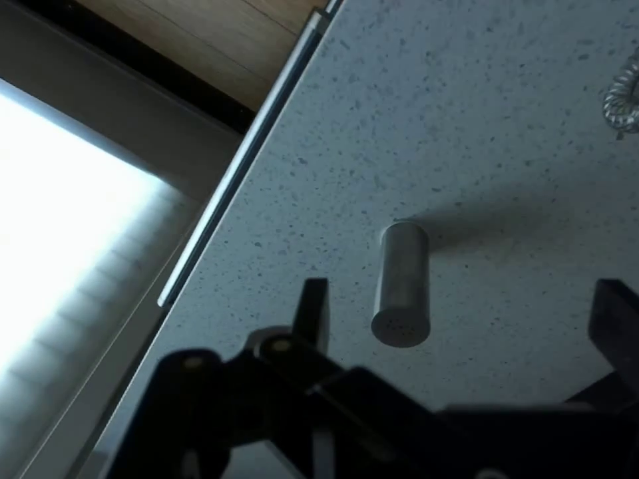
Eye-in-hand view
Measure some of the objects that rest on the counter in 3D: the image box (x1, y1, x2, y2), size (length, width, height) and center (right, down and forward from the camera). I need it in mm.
- silver metal cylinder: [371, 222, 430, 347], [30, 28, 81], [50, 21, 288] mm

